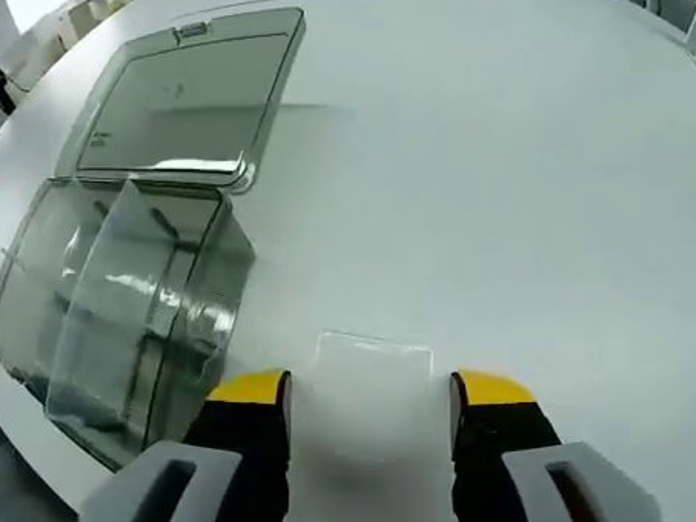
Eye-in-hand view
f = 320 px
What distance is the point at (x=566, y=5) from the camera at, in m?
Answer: ~0.335 m.
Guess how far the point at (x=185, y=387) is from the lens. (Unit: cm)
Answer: ~10.2 cm.
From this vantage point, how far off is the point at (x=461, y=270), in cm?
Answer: ~14.5 cm.
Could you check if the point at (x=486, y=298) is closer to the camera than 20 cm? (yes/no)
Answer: Yes.
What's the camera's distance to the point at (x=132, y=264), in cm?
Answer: ~13.0 cm.
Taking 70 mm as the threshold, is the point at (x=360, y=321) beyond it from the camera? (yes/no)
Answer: Yes.
